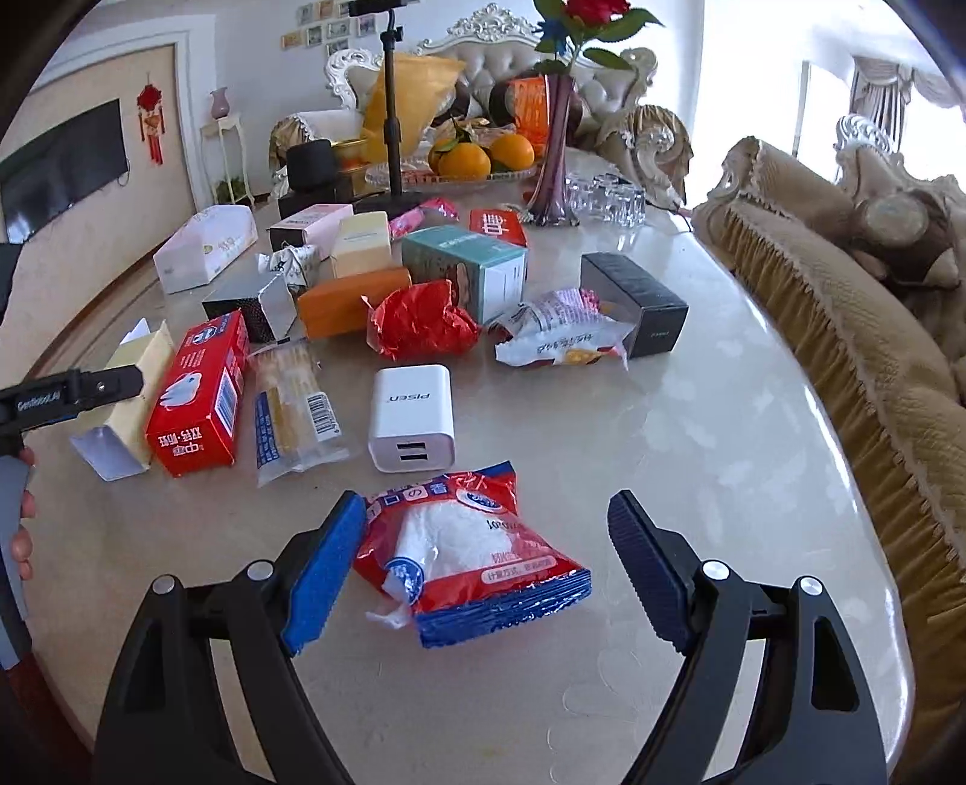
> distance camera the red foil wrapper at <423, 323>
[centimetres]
18.0 centimetres
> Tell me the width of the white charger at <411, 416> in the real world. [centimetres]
3.5 centimetres
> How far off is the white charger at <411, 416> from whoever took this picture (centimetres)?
15.0 centimetres
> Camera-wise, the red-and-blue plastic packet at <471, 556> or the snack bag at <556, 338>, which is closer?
the red-and-blue plastic packet
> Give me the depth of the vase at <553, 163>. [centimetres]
36.0 centimetres
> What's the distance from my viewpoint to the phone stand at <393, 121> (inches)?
14.1 inches
